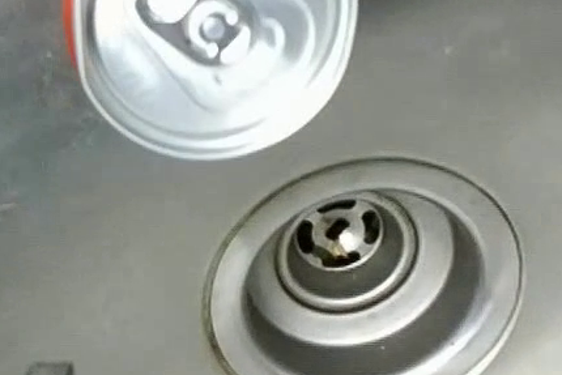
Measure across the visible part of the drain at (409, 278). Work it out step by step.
Real size ≈ 10.9 cm
Opposite edges: (213, 344), (516, 243)
Size in pixels = √((516 − 213)² + (344 − 243)²) = 319 px
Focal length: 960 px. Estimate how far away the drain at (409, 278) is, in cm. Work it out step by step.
Depth = focal length × real size ÷ size in pixels = 960 × 10.9 ÷ 319 = 32.8 cm
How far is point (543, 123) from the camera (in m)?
0.30
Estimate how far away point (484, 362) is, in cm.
35.2
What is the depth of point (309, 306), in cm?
33.7
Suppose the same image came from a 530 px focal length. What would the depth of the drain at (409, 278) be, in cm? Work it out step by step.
Depth = focal length × real size ÷ size in pixels = 530 × 10.9 ÷ 319 = 18.1 cm
